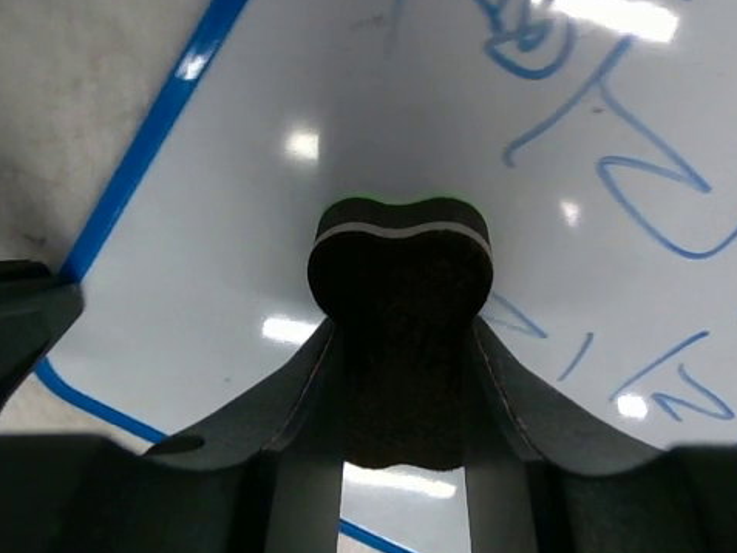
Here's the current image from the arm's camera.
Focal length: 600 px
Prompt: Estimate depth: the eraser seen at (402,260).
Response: Roughly 13.7 cm.

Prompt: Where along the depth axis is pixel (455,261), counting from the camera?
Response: 13.5 cm, roughly.

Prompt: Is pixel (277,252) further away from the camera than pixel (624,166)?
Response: yes

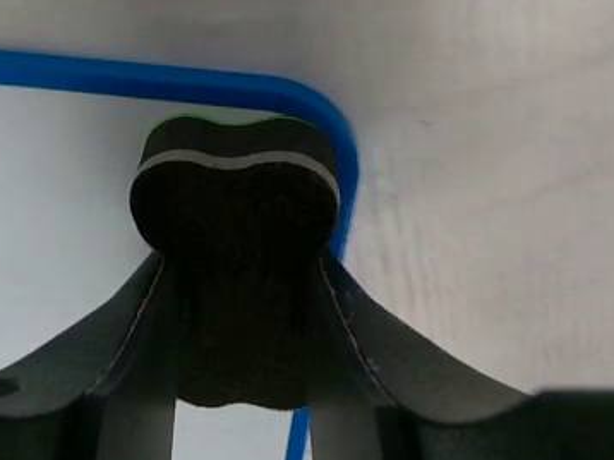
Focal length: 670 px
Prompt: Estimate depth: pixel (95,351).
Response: Roughly 8.6 cm.

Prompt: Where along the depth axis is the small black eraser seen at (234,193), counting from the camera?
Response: 12.9 cm, roughly.

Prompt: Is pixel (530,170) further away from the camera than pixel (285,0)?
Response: yes

